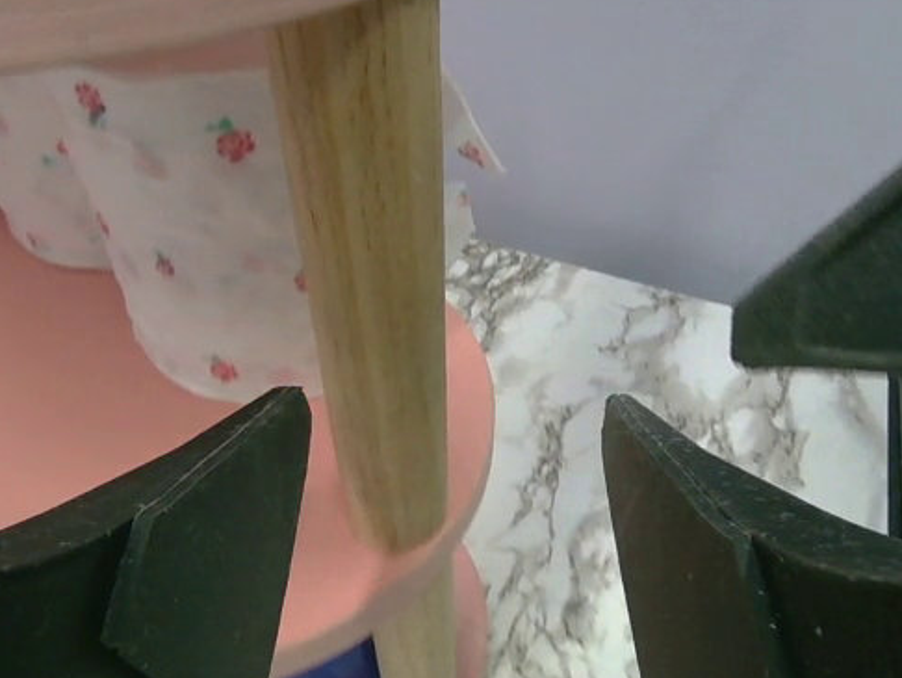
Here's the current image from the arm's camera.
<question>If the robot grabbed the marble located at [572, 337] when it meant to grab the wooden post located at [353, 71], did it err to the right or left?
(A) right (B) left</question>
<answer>A</answer>
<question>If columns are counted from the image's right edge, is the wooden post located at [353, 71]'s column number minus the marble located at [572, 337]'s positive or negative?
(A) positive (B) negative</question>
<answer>A</answer>
